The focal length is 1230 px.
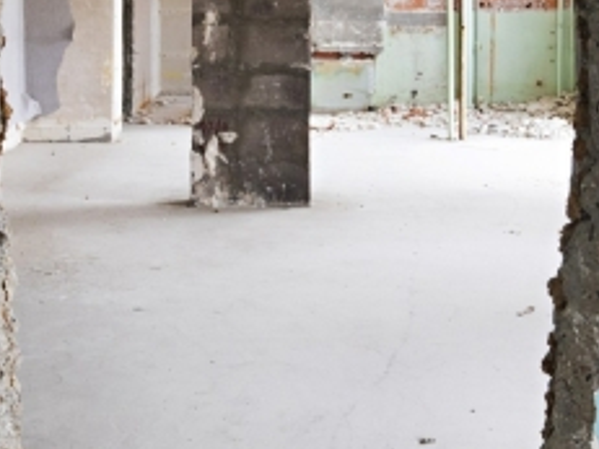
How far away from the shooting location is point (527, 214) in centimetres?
725

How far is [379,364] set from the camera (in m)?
4.39

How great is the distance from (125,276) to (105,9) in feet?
16.7

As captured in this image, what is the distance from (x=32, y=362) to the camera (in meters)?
4.38

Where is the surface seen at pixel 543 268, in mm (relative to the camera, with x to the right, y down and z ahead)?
(1168, 209, 5879)

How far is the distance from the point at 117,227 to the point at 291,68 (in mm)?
1467

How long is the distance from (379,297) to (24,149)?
541 centimetres

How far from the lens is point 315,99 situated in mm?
13099

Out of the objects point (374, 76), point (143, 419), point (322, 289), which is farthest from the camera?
point (374, 76)

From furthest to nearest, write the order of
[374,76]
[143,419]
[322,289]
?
1. [374,76]
2. [322,289]
3. [143,419]

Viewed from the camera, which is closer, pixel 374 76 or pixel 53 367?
pixel 53 367

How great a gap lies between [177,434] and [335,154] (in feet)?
20.6

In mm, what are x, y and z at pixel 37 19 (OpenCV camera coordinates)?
(-2210, -1731, 10307)

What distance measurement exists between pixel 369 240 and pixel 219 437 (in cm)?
301

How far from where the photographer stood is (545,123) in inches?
454

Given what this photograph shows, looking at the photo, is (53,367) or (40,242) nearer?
(53,367)

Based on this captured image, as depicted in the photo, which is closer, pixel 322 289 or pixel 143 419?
pixel 143 419

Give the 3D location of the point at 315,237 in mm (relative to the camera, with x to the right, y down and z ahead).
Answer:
(85, 67, 6621)

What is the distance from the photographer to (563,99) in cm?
1288

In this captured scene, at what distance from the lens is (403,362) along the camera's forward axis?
4.42 meters

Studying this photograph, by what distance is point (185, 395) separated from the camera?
4026mm

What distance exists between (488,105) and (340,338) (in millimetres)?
8687

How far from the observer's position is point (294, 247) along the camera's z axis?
6366 millimetres
